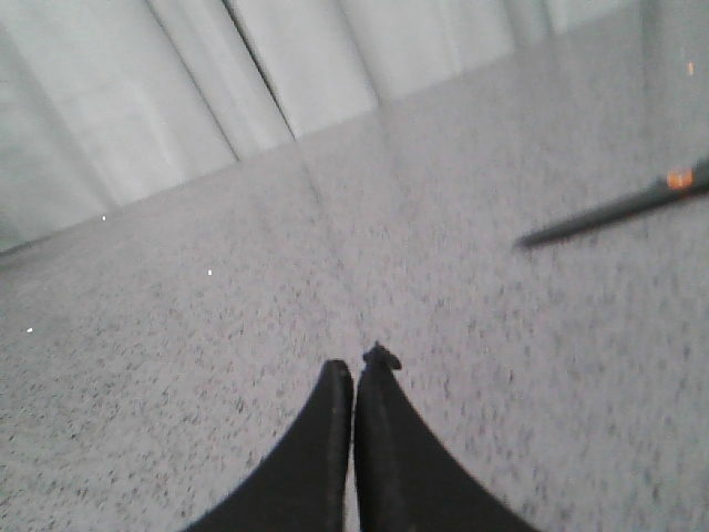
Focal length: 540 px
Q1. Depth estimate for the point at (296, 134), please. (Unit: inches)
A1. 24.3in

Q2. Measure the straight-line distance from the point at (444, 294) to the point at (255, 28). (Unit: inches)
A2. 16.2in

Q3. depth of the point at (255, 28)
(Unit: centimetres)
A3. 56.2cm

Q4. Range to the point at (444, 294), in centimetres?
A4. 26.6cm

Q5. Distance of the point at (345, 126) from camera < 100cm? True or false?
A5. true

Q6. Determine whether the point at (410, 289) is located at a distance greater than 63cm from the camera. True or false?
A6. false

